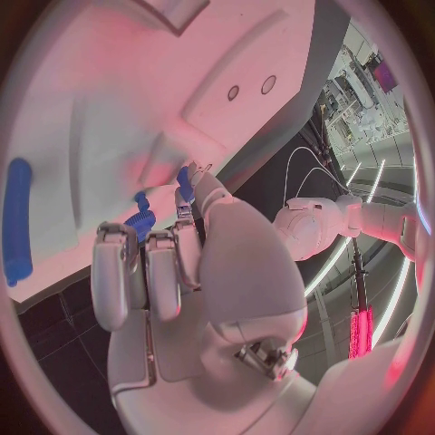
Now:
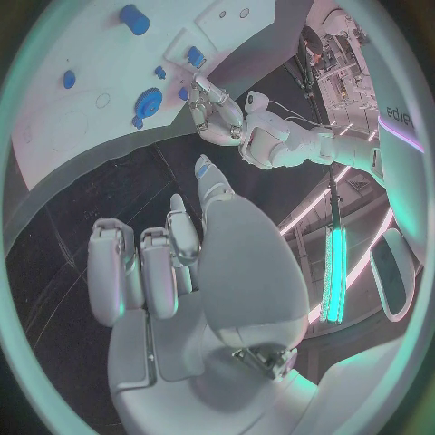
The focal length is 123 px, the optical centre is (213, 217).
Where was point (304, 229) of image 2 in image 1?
[324, 288]
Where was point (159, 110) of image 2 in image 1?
[159, 220]
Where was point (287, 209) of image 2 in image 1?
[307, 281]
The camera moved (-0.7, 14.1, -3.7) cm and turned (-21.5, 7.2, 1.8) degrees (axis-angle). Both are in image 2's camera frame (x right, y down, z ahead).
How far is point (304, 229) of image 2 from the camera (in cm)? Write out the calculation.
Same point in image 1: (324, 288)
Lens distortion: too large to triangulate
Depth by eye ≈ 269.5 cm
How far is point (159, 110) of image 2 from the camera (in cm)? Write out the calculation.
Same point in image 1: (159, 220)
Lens distortion: too large to triangulate
Depth by eye ≈ 24.9 cm
